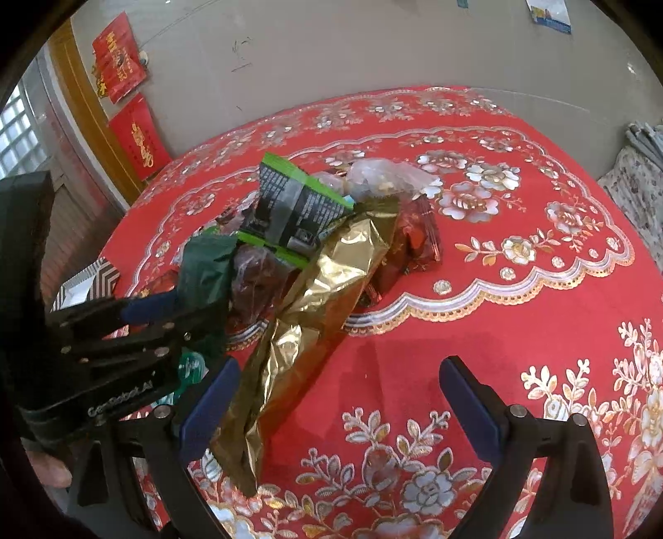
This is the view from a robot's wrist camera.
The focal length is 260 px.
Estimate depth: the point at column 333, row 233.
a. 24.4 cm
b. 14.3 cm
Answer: b
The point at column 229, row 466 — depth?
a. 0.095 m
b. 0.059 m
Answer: a
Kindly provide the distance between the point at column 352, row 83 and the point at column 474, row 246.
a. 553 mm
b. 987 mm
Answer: a
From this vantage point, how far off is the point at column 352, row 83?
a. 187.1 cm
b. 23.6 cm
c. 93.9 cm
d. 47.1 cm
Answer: d
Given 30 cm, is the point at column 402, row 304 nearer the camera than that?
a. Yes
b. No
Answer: a
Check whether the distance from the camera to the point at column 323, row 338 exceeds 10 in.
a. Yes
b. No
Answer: b
